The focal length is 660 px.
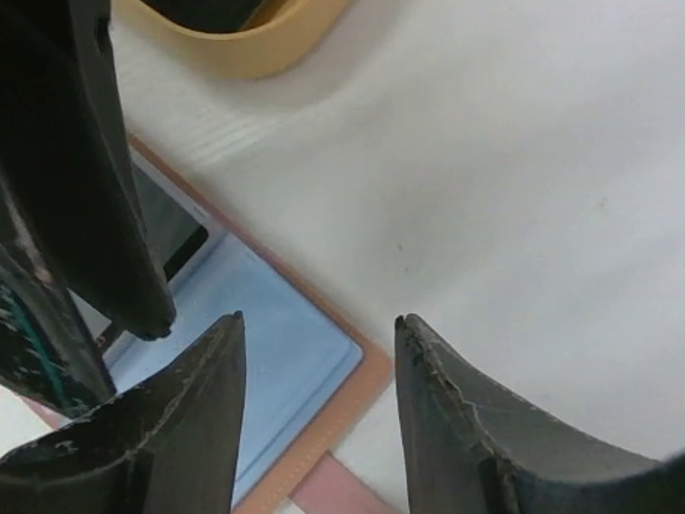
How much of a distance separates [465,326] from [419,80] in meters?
0.10

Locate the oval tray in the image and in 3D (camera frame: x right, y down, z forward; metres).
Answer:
[320, 17], at (-0.008, -0.090, 0.248)

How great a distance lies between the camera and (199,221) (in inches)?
10.04

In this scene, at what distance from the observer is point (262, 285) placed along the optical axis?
0.833 feet

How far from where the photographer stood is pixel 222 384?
0.11m

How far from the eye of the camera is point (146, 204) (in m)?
0.25

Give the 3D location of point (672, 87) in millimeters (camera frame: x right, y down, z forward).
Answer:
(129, -66, 260)

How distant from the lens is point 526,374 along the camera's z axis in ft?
0.81

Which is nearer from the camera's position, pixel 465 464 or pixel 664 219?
pixel 465 464

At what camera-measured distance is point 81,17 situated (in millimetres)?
135

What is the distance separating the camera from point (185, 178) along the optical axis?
0.860 feet

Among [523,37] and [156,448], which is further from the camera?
[523,37]

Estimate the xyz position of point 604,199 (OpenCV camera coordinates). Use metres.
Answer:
(0.100, -0.022, 0.254)

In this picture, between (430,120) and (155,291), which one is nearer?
(155,291)

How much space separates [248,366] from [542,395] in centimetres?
10.9

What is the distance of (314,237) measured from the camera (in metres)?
0.26

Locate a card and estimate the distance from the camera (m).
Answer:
(173, 228), 0.250 m

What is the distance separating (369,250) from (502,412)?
167 millimetres

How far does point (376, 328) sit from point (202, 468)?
0.16 m
